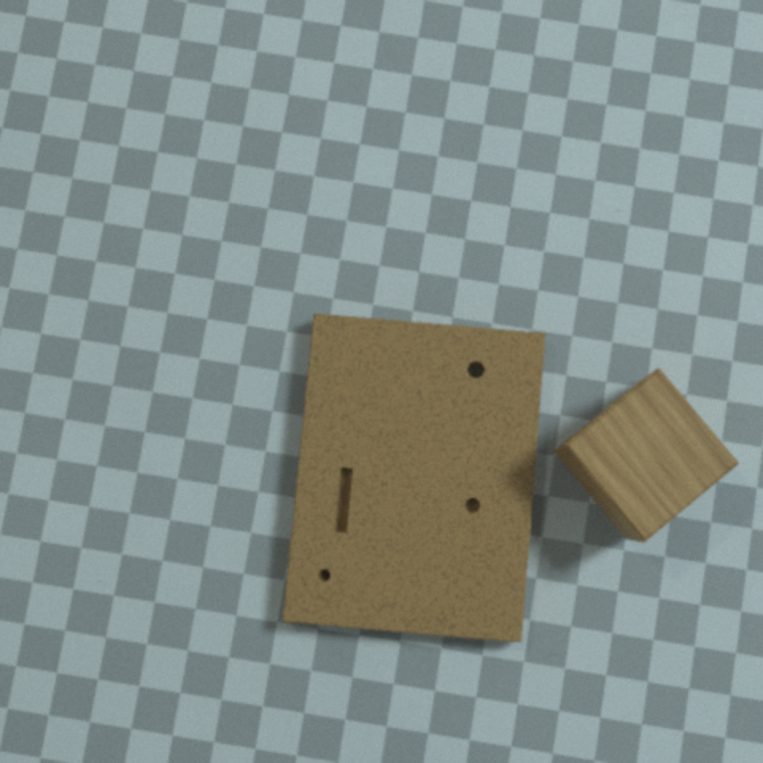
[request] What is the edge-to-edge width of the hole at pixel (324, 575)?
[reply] 0.4cm.
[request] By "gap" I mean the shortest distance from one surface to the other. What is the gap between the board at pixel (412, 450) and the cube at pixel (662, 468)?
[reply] 0.6cm.
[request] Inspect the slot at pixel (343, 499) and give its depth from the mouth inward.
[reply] 0.6cm.
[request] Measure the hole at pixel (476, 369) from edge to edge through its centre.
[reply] 0.6cm.
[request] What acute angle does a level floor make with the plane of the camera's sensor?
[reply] 7°.
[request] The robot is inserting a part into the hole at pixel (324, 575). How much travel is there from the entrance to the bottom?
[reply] 0.8cm.
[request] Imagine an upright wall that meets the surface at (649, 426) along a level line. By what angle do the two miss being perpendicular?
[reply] 0°.
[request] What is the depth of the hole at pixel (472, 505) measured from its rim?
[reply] 0.6cm.
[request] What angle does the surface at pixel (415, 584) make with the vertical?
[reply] 90°.
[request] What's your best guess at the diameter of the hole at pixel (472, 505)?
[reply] 0.5cm.
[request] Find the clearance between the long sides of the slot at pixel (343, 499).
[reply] 0.4cm.
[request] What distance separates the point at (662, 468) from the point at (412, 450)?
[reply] 8.3cm.
